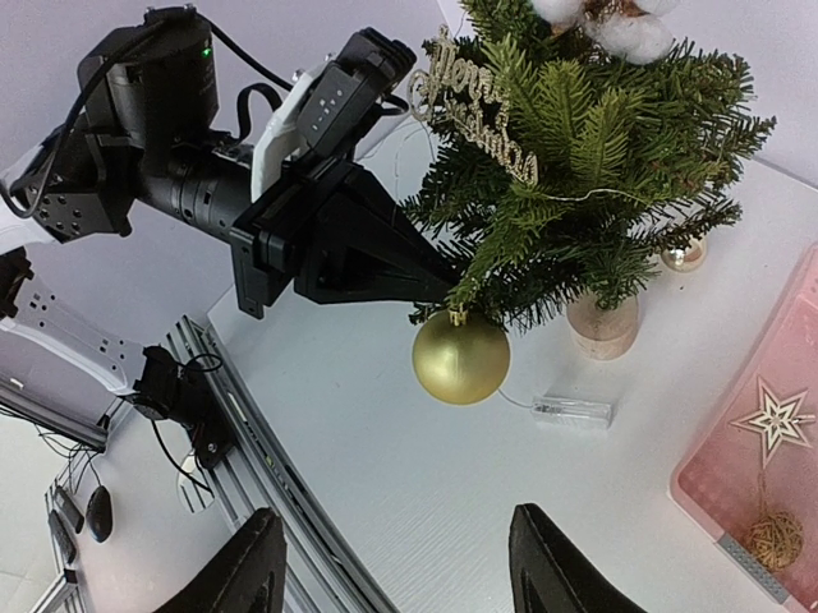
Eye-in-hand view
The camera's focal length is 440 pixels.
<question>Would the gold star have to move leftward in the picture to reach its centre?</question>
<answer>yes</answer>
<question>Pushing the gold star from its left side in the image, would it travel toward the edge or the middle of the photo?</question>
<answer>the edge</answer>
